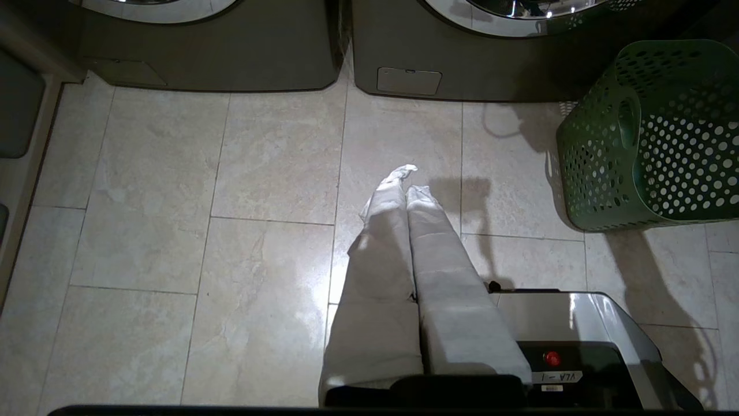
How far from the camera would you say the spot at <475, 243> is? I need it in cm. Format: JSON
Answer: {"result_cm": 101.5}
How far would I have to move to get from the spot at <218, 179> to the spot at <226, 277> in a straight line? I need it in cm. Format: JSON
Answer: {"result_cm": 27.3}
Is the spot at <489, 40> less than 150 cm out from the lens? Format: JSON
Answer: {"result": true}
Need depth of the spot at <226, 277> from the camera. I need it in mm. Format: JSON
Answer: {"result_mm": 997}
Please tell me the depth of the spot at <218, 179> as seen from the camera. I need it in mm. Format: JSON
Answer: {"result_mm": 1057}
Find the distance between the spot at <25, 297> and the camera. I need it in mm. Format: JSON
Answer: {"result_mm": 993}
